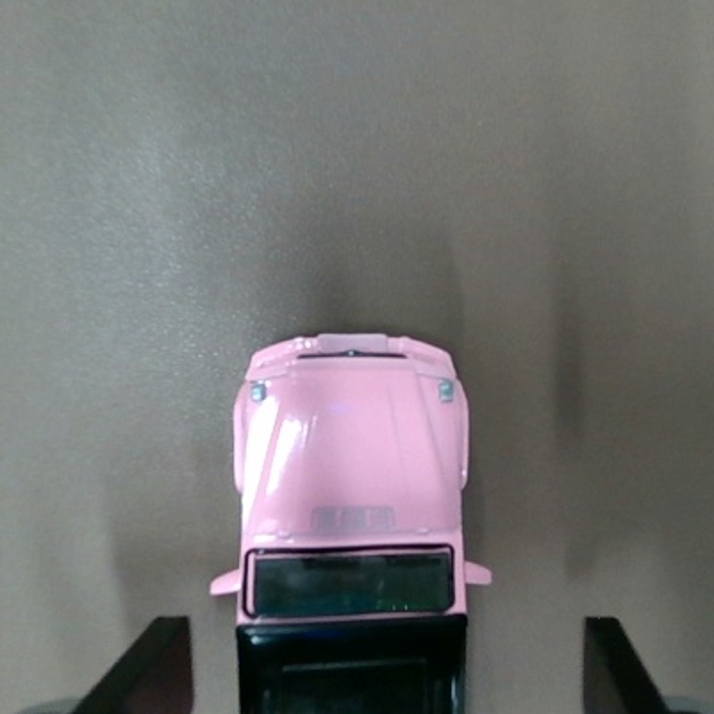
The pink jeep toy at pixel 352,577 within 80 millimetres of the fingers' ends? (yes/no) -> Yes.
